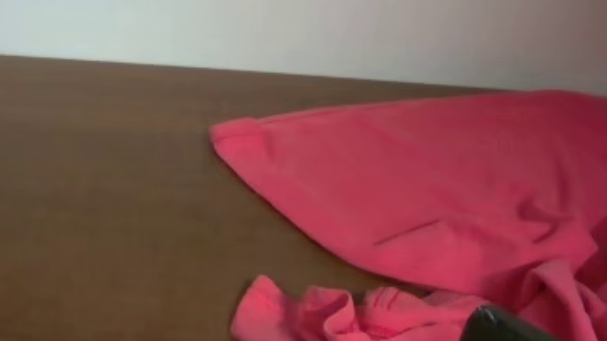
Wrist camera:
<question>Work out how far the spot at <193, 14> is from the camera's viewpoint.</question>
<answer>588 mm</answer>
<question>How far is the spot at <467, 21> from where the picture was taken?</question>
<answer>643 mm</answer>
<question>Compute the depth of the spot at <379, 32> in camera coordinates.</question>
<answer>634 mm</answer>
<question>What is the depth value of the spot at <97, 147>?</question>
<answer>448 mm</answer>
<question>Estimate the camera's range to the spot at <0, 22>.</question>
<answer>557 mm</answer>
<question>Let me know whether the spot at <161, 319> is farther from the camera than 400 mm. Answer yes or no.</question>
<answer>No</answer>
